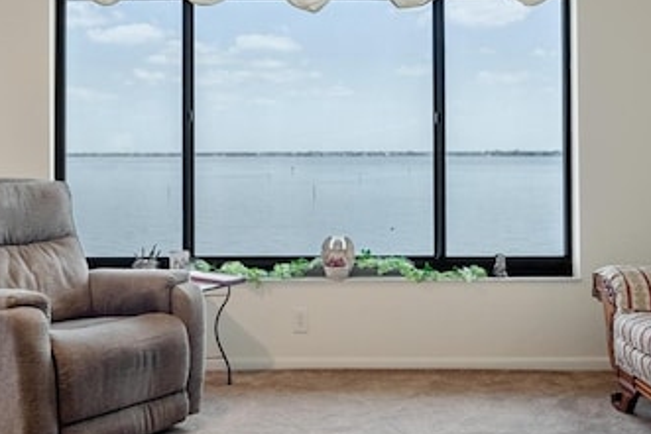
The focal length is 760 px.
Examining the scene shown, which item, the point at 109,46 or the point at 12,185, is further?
the point at 109,46

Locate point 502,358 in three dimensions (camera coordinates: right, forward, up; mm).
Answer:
(963, 4243, -764)

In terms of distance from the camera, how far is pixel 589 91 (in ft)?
13.7

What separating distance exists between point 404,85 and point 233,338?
1729 millimetres

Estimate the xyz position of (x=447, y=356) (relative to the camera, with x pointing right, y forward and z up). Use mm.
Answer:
(663, 4239, -755)

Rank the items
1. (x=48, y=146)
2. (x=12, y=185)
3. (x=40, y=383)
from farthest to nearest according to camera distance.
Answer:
(x=48, y=146)
(x=12, y=185)
(x=40, y=383)

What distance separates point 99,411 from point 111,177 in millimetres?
1806

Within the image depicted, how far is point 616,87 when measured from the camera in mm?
4174

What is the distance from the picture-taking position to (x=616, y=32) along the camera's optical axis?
4146mm

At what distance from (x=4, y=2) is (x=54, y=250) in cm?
155

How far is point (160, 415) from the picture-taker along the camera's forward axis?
3.07m

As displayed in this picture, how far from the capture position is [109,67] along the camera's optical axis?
430 cm

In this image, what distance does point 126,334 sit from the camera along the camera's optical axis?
2.98 metres

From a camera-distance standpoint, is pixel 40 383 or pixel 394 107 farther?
pixel 394 107

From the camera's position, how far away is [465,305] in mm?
4227

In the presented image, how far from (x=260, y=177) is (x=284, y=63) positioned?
0.68 m

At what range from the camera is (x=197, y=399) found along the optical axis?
3279 mm

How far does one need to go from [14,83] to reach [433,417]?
280cm

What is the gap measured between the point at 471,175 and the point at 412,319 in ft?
2.94

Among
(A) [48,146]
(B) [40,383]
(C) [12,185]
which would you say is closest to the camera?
(B) [40,383]

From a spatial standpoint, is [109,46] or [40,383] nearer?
[40,383]

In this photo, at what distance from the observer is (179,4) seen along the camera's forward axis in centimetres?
427

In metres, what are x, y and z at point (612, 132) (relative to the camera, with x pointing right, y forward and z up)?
(1.58, 4.20, 0.47)
